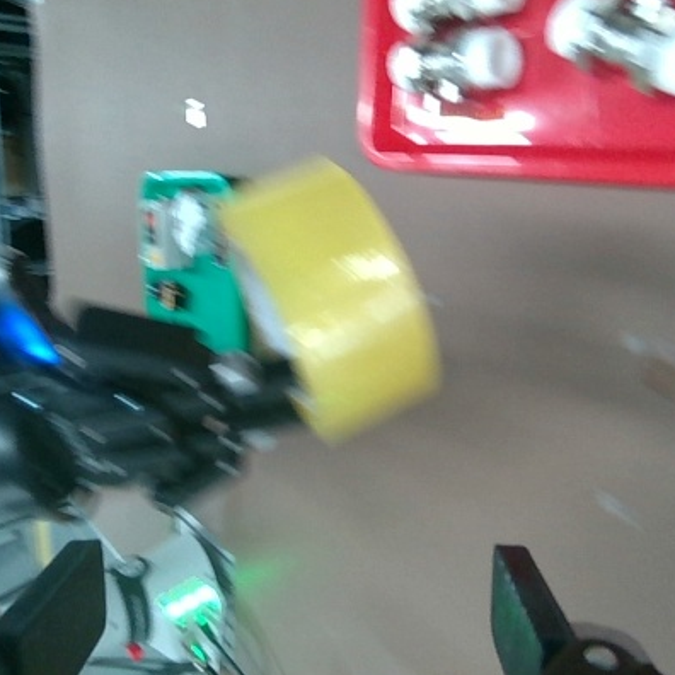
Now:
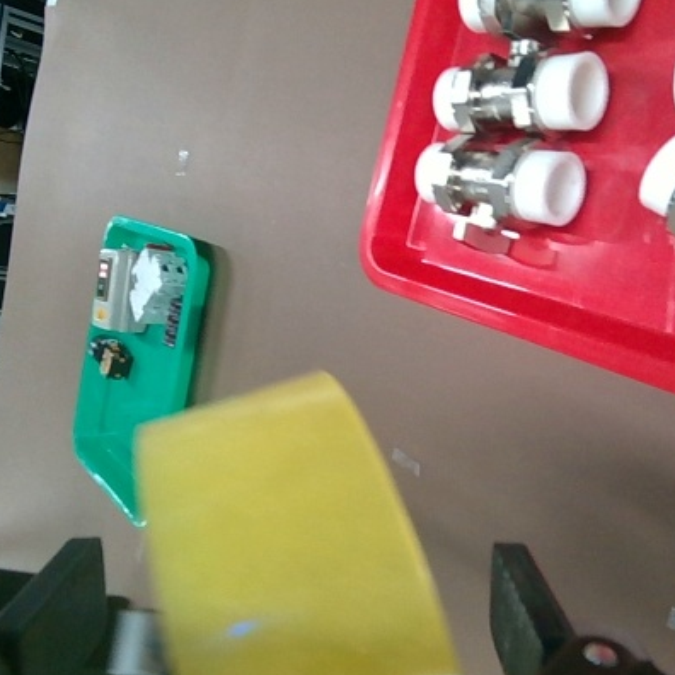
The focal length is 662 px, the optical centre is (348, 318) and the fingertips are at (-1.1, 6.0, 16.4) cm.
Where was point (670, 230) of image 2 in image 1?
[580, 70]
